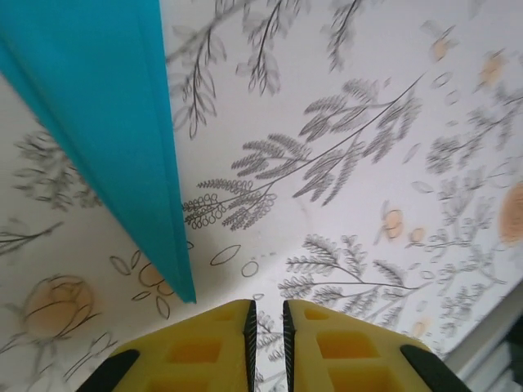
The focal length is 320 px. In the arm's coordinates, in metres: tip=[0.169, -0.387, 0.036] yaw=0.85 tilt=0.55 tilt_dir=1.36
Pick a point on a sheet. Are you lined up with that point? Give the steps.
Sheet: at (349, 134)
Spot straight below the gripper: (242, 285)
Gap right in the picture ≈ 0.045 m
Gap up in the picture ≈ 0.052 m
Picture right, in the arm's axes = (cos(yaw), sin(yaw)) = (cos(0.85), sin(0.85)) = (0.660, 0.751)
Picture up, in the arm's axes = (-sin(yaw), cos(yaw)) = (-0.751, 0.660)
Move = gap right × picture right + gap up × picture up = 0.045 × (0.660, 0.751) + 0.052 × (-0.751, 0.660) = (-0.009, 0.068) m
Target = tip + move = (0.169, -0.387) + (-0.009, 0.068) = (0.160, -0.319) m
Distance to move = √((-0.009)² + 0.068²) = 0.069 m
Lined up (within 0.02 m)? 0.069 ≥ 0.02, so no
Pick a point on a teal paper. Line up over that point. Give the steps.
Teal paper: at (84, 63)
Spot straight below the gripper: (242, 285)
Gap right in the picture ≈ -0.041 m
Gap up in the picture ≈ 0.071 m
Picture right, in the arm's axes = (cos(yaw), sin(yaw)) = (cos(0.85), sin(0.85)) = (0.660, 0.751)
Picture up, in the arm's axes = (-sin(yaw), cos(yaw)) = (-0.751, 0.660)
Move = gap right × picture right + gap up × picture up = -0.041 × (0.660, 0.751) + 0.071 × (-0.751, 0.660) = (-0.080, 0.016) m
Target = tip + move = (0.169, -0.387) + (-0.080, 0.016) = (0.089, -0.371) m
Distance to move = √((-0.080)² + 0.016²) = 0.082 m
Lined up already (within 0.02 m)? 0.082 ≥ 0.02, so no
